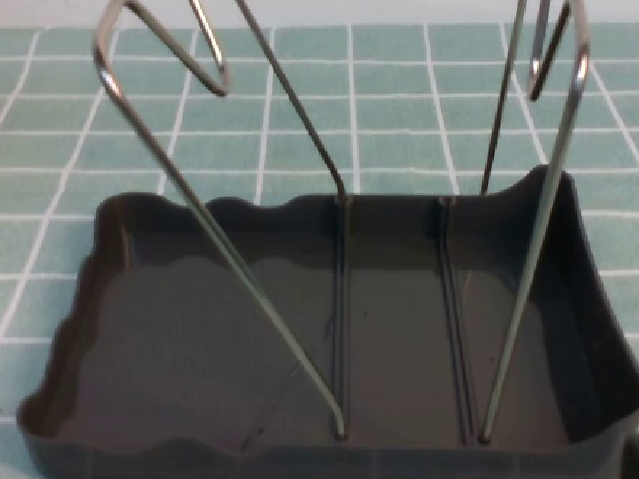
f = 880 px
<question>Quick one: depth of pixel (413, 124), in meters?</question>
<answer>0.50 meters, roughly.</answer>
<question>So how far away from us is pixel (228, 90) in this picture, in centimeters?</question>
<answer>51 centimeters from the camera.</answer>
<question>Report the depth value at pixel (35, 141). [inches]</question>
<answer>19 inches, roughly.</answer>
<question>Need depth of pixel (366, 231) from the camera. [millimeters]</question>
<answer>I'd estimate 409 millimeters.</answer>
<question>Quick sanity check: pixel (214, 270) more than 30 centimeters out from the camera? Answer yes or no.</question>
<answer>Yes</answer>
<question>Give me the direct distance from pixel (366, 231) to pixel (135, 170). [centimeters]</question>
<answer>roughly 13 centimeters</answer>
